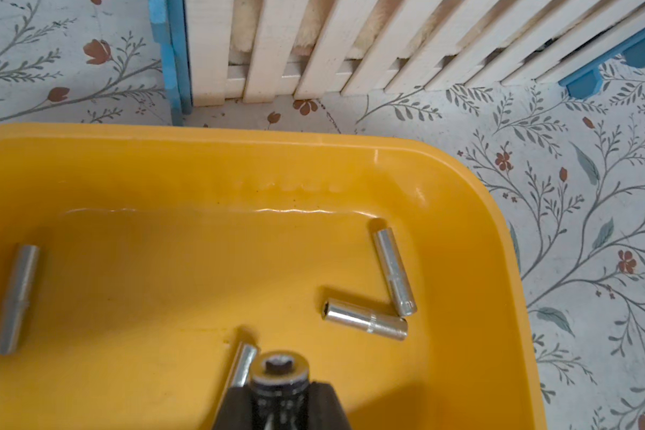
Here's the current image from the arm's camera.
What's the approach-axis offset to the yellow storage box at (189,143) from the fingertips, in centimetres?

7.1 centimetres or so.

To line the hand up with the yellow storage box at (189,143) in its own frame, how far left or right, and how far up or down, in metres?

Shift 0.038 metres to the left and 0.043 metres up.

